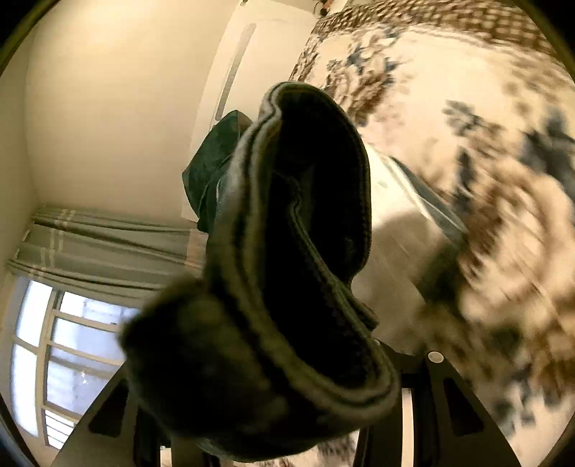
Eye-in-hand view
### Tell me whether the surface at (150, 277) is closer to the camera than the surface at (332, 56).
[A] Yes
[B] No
[B]

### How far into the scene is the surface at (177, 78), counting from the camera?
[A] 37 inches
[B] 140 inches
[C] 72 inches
[A]

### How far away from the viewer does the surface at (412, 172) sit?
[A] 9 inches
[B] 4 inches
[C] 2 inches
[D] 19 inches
[A]

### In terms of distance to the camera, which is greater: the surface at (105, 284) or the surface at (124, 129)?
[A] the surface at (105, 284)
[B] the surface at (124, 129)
[A]

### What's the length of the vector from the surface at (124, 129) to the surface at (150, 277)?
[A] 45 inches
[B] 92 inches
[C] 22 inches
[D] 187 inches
[A]

